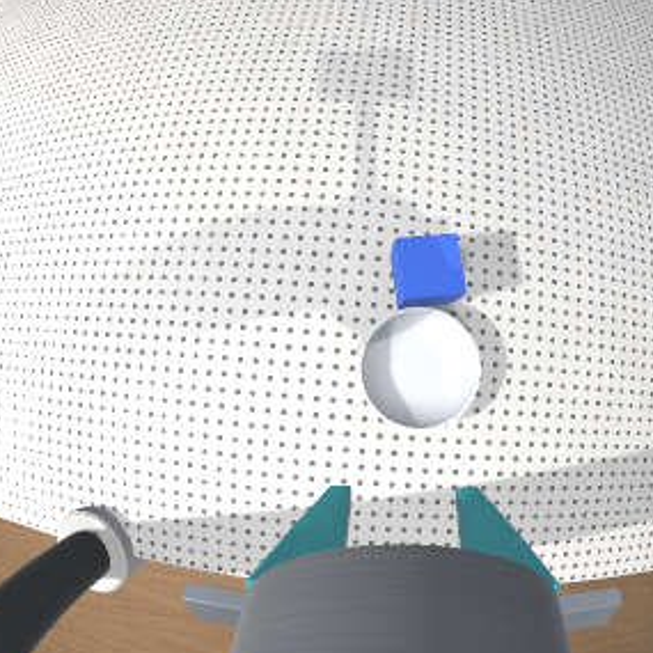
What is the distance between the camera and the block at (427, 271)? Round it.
0.32 meters.
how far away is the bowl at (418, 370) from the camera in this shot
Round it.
0.36 meters.
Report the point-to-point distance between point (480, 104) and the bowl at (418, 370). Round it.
0.29 meters.
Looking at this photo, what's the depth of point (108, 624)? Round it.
1.20 meters.
